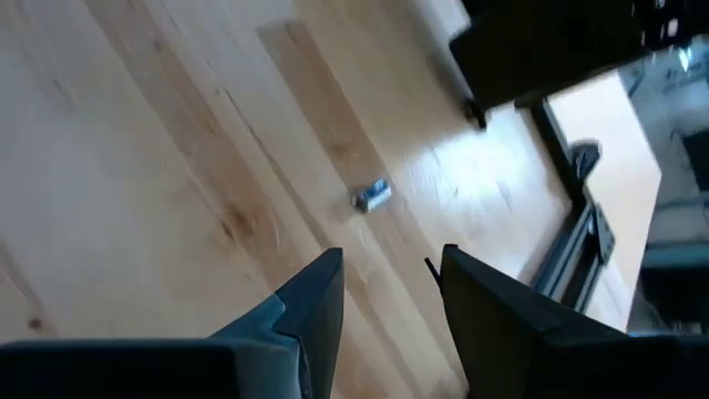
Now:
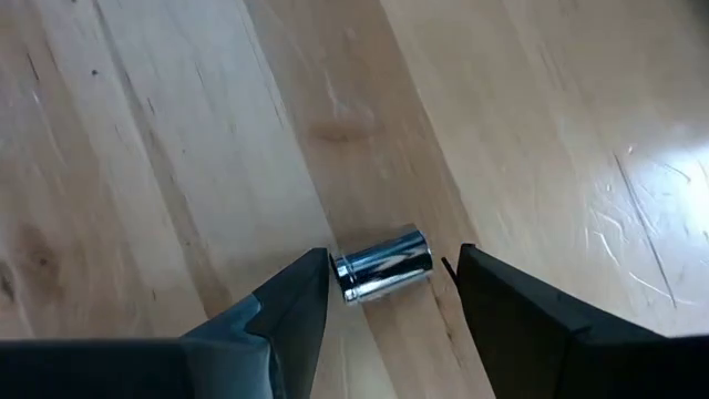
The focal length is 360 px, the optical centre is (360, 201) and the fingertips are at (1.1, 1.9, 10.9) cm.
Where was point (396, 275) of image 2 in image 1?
[384, 190]
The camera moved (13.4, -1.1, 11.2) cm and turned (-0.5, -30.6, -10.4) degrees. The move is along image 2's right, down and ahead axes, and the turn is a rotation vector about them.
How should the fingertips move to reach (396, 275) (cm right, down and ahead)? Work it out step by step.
Match in image 1: (384, 190)
Lens distortion: small
Without the rotation = (384, 190) rotated by (0.5, 30.6, 10.4) degrees = (608, 210)
Shift in x = 608 - 396 = 212 px
Pixels from centre = 608 - 360 = 248 px
Depth = (focal length * move right - pixels from centre * move ahead) / shift = (360 * 13.4 - 248 * 11.2) / 212 = (4824 - 2777.6) / 212 = 2046.4 / 212 = 9.7 cm
Right of the camera = (x - centre x) * depth / focal length = (396 - 360) * 9.7 / 360 = 1.0 cm
Down from the camera = (y - centre y) * depth / focal length = (275 - 201) * 9.7 / 360 = 2.0 cm
Offset = (right, down, depth) - fingertips = (1.0, 2.0, 9.7) - (1.1, 1.9, 10.9) = (-0.1, 0.1, -1.2) cm
Between the fingers? yes
